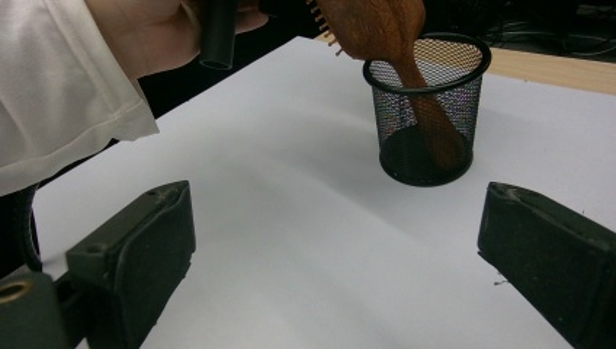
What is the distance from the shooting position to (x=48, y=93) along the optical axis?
18.6cm

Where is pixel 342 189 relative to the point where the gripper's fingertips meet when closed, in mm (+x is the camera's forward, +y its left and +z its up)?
(184, -24, -8)

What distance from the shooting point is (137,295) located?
61 mm

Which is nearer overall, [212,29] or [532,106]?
[212,29]

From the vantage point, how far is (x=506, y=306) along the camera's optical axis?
0.192m

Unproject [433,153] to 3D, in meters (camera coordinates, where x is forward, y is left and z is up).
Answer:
(0.251, -0.100, 0.016)

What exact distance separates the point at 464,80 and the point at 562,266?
169mm

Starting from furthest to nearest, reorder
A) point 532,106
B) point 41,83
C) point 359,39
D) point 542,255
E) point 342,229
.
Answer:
point 532,106 > point 342,229 > point 359,39 > point 41,83 > point 542,255

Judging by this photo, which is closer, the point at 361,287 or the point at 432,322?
the point at 432,322

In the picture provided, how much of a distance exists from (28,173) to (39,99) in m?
0.049

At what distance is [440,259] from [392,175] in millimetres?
89

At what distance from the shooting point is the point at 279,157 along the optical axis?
1.166 ft

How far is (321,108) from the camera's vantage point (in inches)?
16.04

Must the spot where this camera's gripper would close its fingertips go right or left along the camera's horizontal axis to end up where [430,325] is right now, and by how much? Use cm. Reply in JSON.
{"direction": "right", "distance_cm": 6.8}

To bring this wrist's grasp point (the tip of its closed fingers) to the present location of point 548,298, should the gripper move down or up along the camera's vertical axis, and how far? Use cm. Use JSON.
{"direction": "down", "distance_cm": 2.1}

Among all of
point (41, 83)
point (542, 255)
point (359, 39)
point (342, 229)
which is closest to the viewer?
point (542, 255)

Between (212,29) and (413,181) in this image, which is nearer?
(212,29)

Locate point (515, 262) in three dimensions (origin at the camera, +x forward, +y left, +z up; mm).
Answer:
(77, -51, -22)

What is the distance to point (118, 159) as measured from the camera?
449 millimetres

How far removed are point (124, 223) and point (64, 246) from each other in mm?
363

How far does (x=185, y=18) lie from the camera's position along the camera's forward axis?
0.214 meters

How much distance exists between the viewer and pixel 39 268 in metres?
0.327

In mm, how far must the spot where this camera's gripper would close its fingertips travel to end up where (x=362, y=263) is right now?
143

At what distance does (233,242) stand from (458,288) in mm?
185

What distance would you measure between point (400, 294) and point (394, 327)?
0.022m

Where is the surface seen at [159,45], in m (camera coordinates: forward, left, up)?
(0.216, 0.102, 0.088)

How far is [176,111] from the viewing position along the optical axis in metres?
0.510
